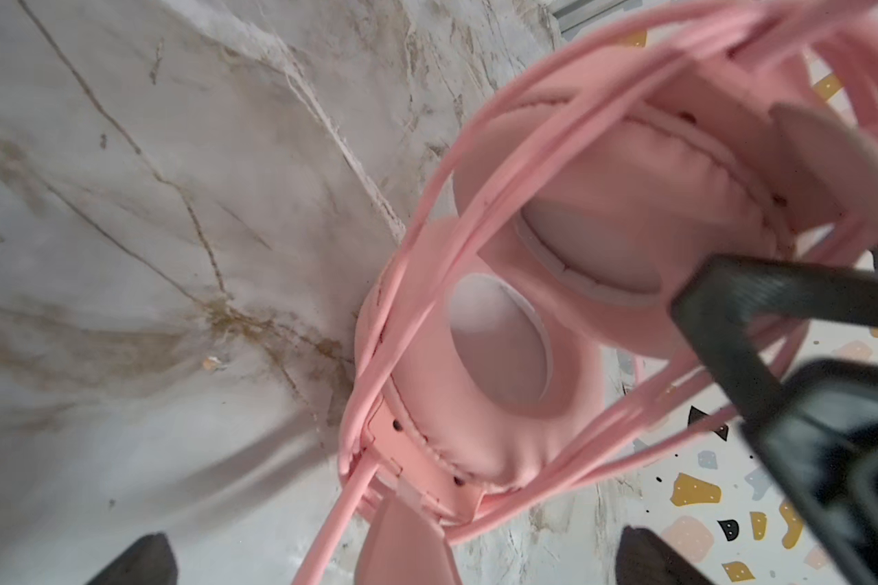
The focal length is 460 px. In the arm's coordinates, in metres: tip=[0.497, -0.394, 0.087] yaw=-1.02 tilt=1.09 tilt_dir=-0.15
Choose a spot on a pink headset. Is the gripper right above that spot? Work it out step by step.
Pink headset: at (633, 162)
Where the gripper would land: (211, 530)
Gap right in the picture ≈ 0.013 m
Gap up in the picture ≈ 0.073 m
Picture right, in the arm's axes = (cos(yaw), sin(yaw)) = (cos(-1.02), sin(-1.02)) = (0.523, -0.852)
Picture up, in the arm's axes = (-sin(yaw), cos(yaw)) = (0.852, 0.523)
Move = gap right * picture right + gap up * picture up = 0.013 * (0.523, -0.852) + 0.073 * (0.852, 0.523) = (0.069, 0.027) m
Goal = tip + move = (0.497, -0.394) + (0.069, 0.027) = (0.566, -0.367) m
Distance to move = sqrt(0.069^2 + 0.027^2) = 0.074 m
Lined up (within 0.02 m)? 0.074 >= 0.02, so no
